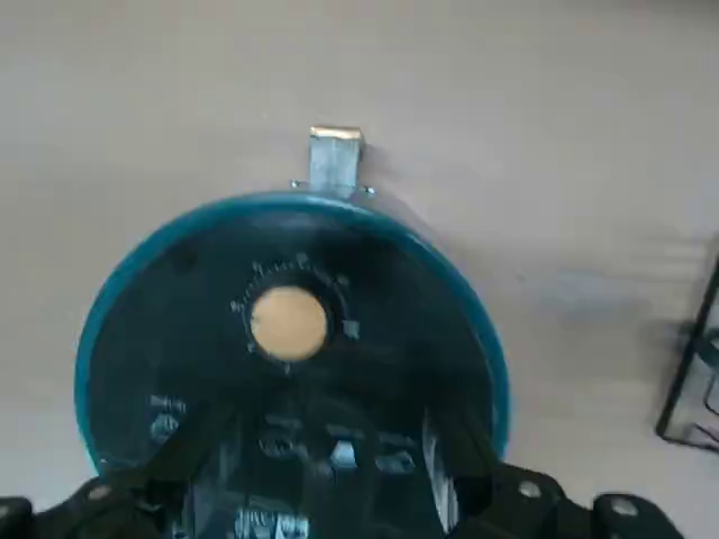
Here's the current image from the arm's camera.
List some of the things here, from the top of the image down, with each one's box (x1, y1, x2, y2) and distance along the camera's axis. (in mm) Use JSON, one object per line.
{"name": "dark teal round appliance", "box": [75, 166, 510, 508], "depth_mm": 199}
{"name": "black wire tray", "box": [655, 257, 719, 454], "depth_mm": 461}

